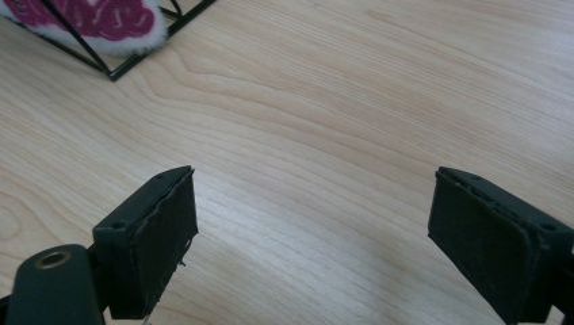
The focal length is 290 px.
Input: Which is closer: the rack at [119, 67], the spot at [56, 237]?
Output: That's the spot at [56, 237].
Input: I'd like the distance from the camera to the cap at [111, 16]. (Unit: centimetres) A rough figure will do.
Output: About 17 cm.
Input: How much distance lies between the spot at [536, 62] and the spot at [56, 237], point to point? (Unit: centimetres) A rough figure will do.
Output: Straight line: 27 cm.
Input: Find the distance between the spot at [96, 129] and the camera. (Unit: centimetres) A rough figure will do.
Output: I'd say 16 cm.
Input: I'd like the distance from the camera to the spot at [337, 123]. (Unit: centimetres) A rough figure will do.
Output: It's roughly 16 cm from the lens.
